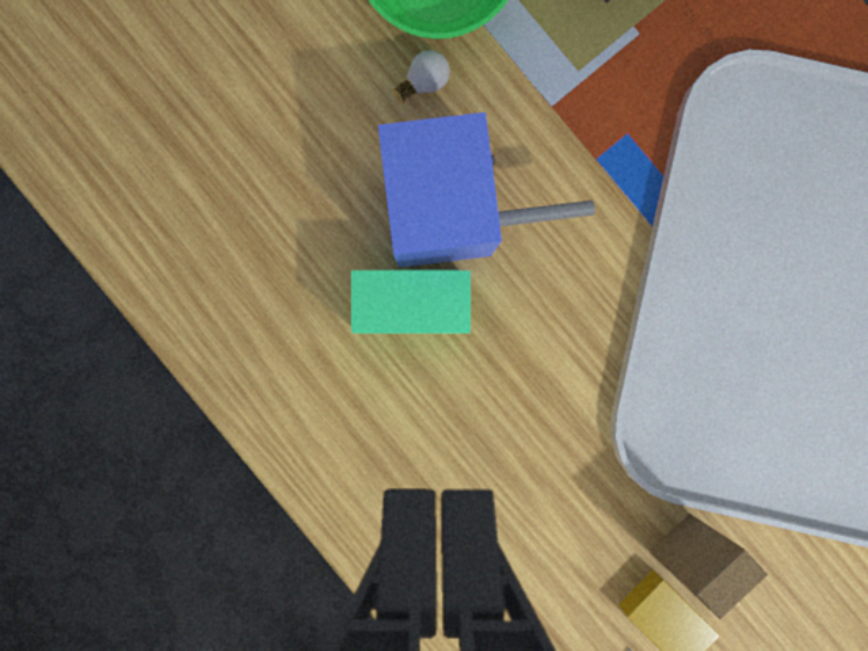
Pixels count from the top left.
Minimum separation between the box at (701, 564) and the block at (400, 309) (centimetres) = 19.0
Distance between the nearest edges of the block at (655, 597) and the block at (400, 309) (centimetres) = 20.1
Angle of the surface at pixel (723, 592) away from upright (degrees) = 90
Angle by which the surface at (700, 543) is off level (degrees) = 90
